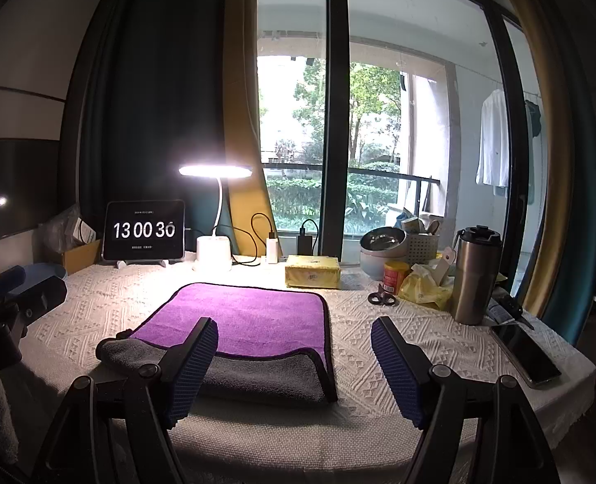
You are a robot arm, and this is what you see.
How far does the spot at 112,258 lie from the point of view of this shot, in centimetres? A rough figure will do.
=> Approximately 56 centimetres.
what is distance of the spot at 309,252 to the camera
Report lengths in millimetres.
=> Approximately 648 millimetres.
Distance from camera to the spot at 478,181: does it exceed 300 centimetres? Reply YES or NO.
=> NO.
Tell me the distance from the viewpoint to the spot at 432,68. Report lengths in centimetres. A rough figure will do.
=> Approximately 185 centimetres.
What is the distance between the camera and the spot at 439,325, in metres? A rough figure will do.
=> Approximately 0.37 metres.
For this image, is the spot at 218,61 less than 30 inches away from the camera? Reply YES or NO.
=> YES.
